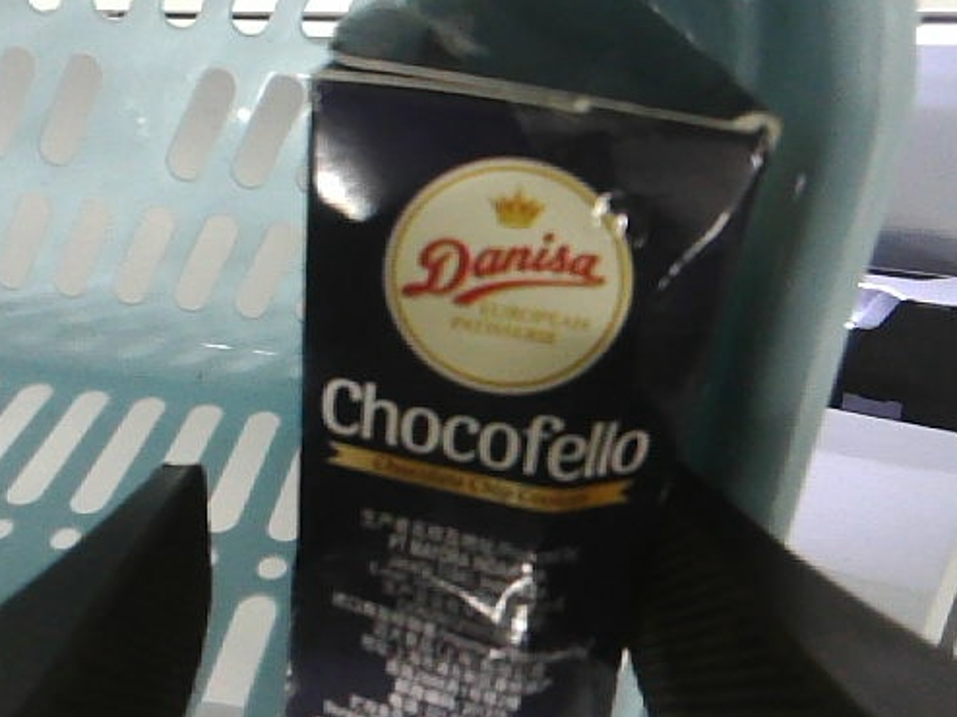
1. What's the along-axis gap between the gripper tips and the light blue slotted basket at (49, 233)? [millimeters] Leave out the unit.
165
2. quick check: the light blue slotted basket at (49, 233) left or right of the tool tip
left
